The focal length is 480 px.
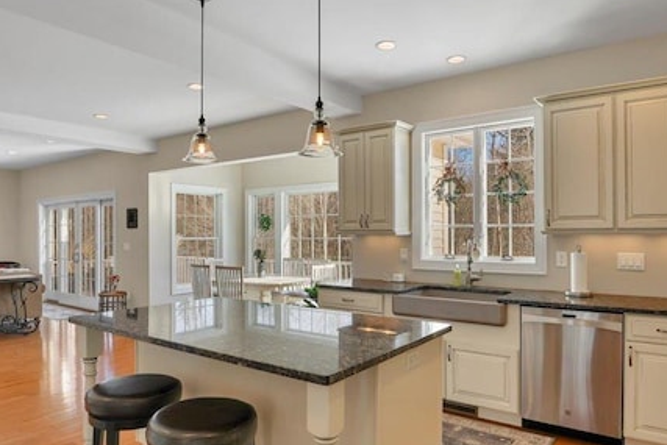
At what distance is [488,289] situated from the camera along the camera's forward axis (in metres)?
3.79

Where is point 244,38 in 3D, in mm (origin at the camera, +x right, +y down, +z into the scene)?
(-635, -1311, 3487)

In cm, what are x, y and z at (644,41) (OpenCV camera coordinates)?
(217, -126, 339)

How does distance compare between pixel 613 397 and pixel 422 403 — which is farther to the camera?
pixel 613 397

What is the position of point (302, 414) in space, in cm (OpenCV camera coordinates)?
(-14, 84, 207)

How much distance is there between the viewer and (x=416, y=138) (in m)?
4.43

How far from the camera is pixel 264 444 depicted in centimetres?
219

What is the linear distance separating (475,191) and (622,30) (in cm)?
154

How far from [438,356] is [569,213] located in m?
1.78

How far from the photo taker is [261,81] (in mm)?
3743

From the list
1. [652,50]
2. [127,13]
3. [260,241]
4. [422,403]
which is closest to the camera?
[422,403]

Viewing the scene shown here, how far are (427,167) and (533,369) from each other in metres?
1.98

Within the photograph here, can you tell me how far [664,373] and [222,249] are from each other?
7073 mm

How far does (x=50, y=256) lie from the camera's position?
9.71 meters

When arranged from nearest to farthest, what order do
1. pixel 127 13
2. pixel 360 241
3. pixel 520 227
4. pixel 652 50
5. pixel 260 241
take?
1. pixel 127 13
2. pixel 652 50
3. pixel 520 227
4. pixel 360 241
5. pixel 260 241

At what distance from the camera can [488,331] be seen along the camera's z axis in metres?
3.38

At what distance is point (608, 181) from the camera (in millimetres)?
3272

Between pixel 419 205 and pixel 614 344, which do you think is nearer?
pixel 614 344

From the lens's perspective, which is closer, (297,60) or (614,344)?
(614,344)

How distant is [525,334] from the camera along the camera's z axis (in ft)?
10.6

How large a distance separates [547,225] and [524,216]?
439 millimetres

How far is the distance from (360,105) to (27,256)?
8704 millimetres

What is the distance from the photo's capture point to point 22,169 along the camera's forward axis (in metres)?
10.1
